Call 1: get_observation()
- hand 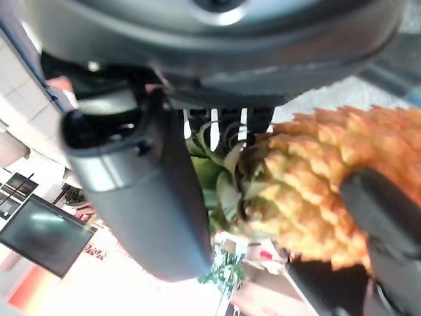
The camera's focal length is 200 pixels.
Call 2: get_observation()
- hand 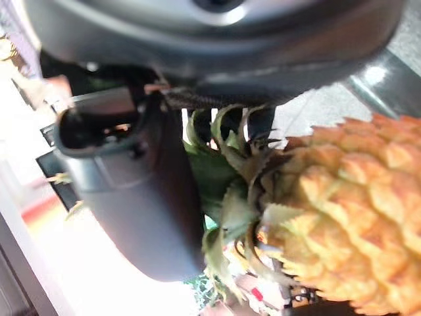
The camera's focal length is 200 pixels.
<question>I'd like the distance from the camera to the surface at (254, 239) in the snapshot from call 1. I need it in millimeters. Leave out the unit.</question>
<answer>114</answer>
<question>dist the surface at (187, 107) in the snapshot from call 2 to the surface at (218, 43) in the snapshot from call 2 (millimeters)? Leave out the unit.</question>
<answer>36</answer>
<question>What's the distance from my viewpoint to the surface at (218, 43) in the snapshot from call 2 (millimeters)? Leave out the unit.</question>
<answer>40</answer>
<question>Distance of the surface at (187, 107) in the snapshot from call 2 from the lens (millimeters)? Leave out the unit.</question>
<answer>74</answer>
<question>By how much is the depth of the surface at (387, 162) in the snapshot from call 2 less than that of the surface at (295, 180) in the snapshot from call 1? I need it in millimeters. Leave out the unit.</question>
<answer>31</answer>
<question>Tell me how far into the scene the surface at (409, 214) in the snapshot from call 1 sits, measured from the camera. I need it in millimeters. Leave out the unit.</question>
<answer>82</answer>
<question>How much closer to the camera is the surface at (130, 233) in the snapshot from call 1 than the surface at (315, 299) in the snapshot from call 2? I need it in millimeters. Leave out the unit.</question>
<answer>69</answer>
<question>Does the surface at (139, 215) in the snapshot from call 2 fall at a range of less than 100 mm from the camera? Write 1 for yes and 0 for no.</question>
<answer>1</answer>
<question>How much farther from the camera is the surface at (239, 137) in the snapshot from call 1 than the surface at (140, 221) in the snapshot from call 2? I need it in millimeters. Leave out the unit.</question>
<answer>65</answer>
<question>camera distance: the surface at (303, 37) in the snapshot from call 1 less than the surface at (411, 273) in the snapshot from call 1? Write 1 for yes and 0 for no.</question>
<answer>1</answer>
